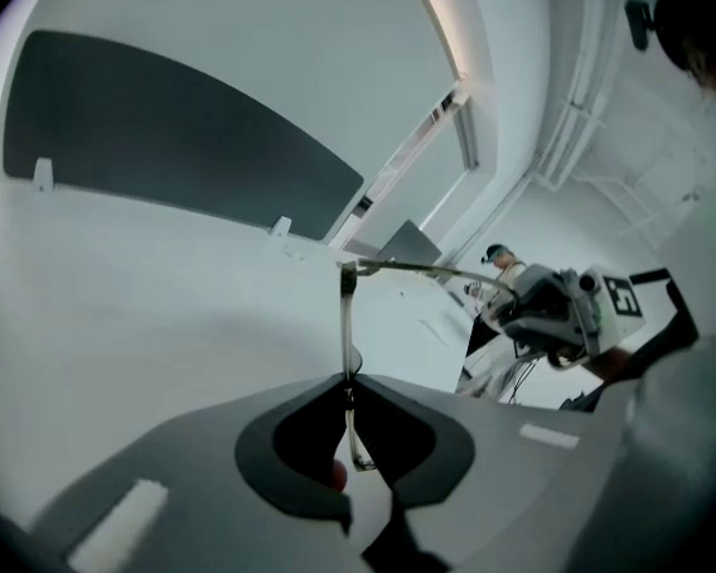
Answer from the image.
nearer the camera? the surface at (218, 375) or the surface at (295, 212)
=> surface at (218, 375)
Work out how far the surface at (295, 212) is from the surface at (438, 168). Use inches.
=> 46.9
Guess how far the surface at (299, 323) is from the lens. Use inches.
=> 12.5
